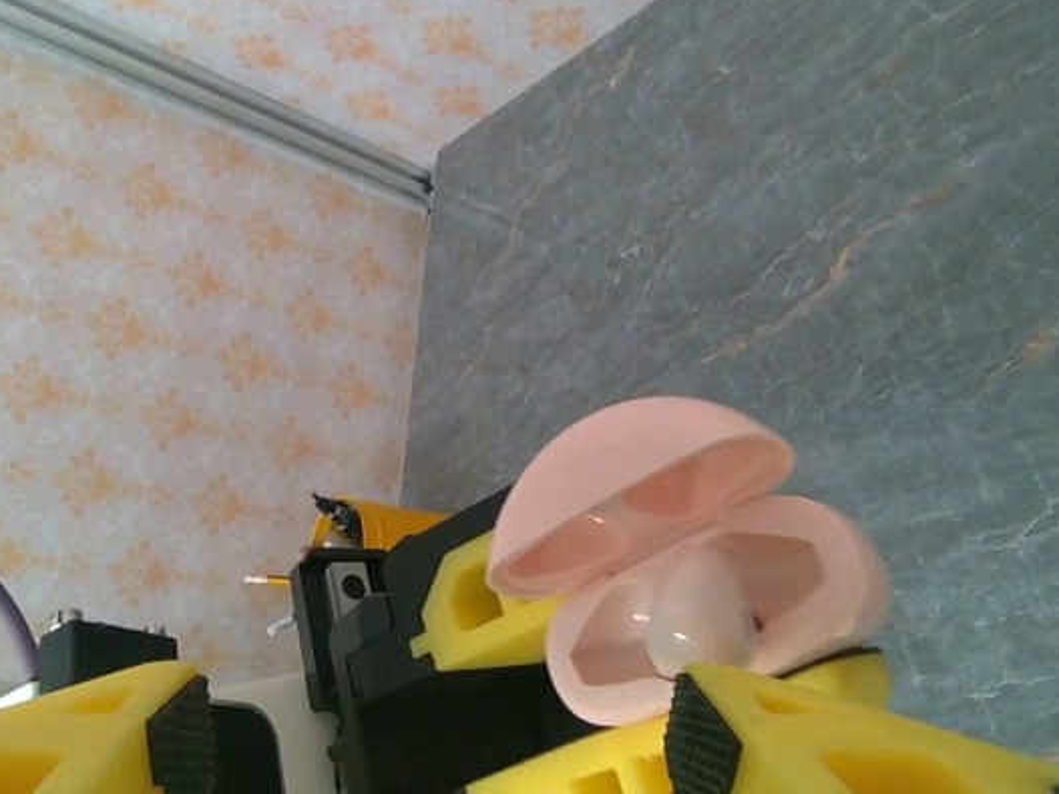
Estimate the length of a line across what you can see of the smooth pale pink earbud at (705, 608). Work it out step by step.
Physical span ~ 1.4 cm
Opposite edges: (649, 618), (748, 601)
Apparent span = sqrt((748 - 649)**2 + (618 - 601)**2) = 100 px
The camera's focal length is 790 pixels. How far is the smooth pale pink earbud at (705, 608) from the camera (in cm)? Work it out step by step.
Distance from the camera = focal length * physical span / apparent span = 790 * 1.4 / 100 = 11.1 cm
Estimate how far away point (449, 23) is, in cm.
68.6
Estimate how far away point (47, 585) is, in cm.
66.5
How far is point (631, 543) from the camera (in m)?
0.117
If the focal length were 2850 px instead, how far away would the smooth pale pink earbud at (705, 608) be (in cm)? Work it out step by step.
Distance from the camera = focal length * physical span / apparent span = 2850 * 1.4 / 100 = 39.9 cm
